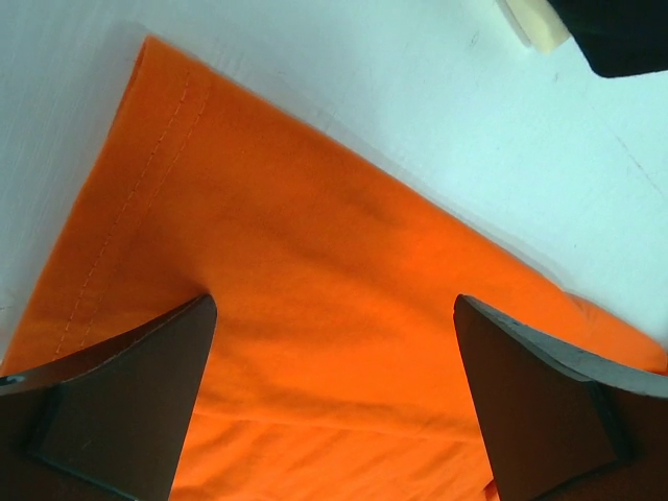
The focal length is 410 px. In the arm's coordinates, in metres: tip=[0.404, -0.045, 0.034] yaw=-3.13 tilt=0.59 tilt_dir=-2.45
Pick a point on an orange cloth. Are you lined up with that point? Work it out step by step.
Orange cloth: at (335, 397)
Spot straight below the gripper: (312, 280)
Offset right in the picture ≈ 0.010 m
Offset up in the picture ≈ -0.073 m
Picture right, in the arm's axes = (cos(yaw), sin(yaw)) = (cos(-3.13), sin(-3.13)) = (-1.000, -0.012)
Picture up, in the arm's axes = (-sin(yaw), cos(yaw)) = (0.012, -1.000)
Move = offset right * picture right + offset up * picture up = 0.010 * (-1.000, -0.012) + (-0.073) * (0.012, -1.000) = (-0.011, 0.073) m
Target = tip + move = (0.404, -0.045) + (-0.011, 0.073) = (0.393, 0.028) m
Distance to move = sqrt((-0.011)^2 + 0.073^2) = 0.074 m
Lined up (within 0.02 m)? 0.074 >= 0.02, so no
